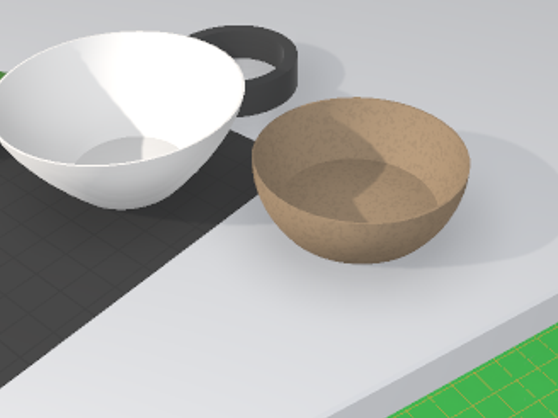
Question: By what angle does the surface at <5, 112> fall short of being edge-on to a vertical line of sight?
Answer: About 25 deg.

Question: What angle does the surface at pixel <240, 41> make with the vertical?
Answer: About 0 deg.

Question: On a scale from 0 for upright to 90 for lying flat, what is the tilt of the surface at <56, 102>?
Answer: About 34 deg.

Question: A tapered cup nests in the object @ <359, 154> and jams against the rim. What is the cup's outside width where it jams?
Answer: About 12.0 cm.

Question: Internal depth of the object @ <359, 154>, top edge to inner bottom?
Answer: About 3.8 cm.

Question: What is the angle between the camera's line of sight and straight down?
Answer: About 50 deg.

